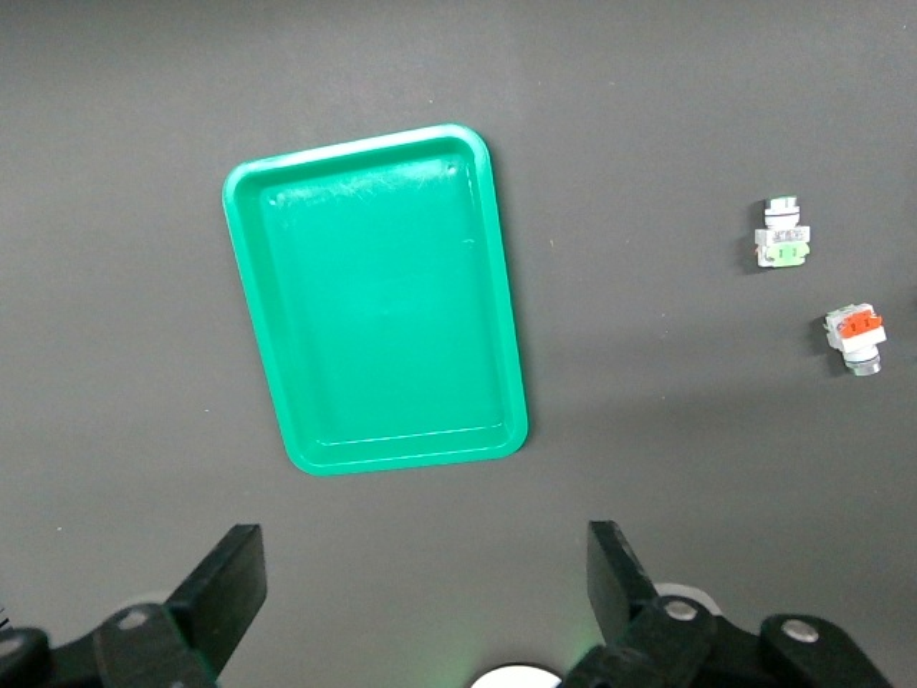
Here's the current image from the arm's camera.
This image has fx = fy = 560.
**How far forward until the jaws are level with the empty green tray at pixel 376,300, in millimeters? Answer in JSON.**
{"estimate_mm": 426}

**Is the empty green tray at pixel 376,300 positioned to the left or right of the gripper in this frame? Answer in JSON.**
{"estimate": "left"}

